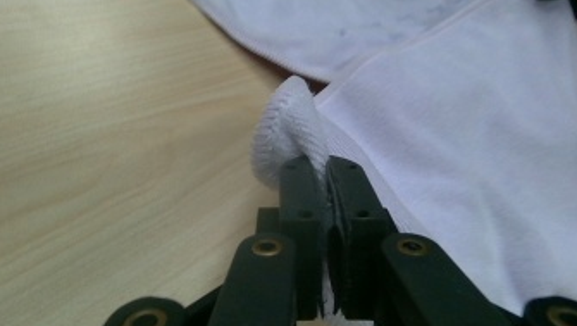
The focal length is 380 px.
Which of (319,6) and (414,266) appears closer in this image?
(414,266)

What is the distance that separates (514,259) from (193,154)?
0.17 meters

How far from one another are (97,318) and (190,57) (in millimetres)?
150

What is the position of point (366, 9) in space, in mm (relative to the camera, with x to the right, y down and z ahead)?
(67, -132, 323)

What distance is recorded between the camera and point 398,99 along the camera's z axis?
209 millimetres

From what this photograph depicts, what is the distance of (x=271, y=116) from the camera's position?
127 mm

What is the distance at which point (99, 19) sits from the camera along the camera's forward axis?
0.713 ft

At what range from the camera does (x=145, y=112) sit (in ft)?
0.61

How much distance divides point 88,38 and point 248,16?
0.353ft

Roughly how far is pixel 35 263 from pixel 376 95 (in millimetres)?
174

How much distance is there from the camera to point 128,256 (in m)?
0.14

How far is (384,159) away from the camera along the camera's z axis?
197 mm

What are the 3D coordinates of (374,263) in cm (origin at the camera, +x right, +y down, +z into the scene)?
(1.7, 2.0, 7.6)

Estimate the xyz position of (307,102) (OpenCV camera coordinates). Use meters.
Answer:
(0.006, -0.021, 0.128)

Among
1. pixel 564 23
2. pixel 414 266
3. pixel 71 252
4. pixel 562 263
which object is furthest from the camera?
pixel 564 23

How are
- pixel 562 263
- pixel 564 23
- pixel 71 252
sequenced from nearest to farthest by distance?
pixel 71 252 < pixel 562 263 < pixel 564 23

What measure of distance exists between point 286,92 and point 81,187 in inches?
3.69

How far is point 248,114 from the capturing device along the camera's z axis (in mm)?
207

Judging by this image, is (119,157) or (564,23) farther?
(564,23)

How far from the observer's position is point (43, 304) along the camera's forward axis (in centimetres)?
12.3

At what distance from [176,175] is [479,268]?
14.7cm

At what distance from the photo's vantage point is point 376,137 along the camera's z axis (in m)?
0.20
